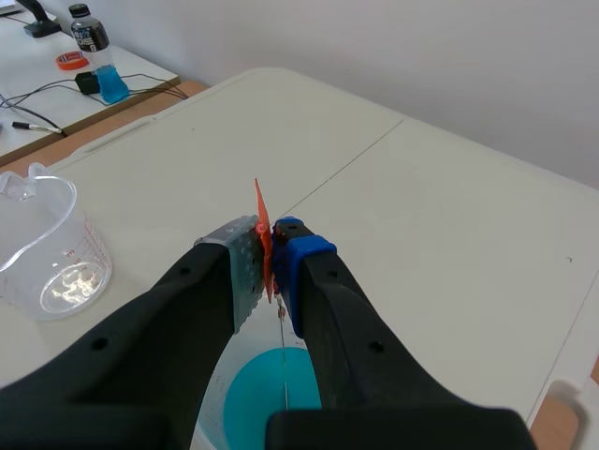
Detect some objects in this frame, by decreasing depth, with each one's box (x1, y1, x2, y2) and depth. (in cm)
black power adapter: [75, 71, 100, 95], 95.0 cm
clear plastic measuring cup: [191, 297, 306, 450], 29.0 cm
clear plastic measuring cup: [0, 163, 111, 320], 25.5 cm
cup with blue liquid: [194, 298, 321, 450], 23.9 cm

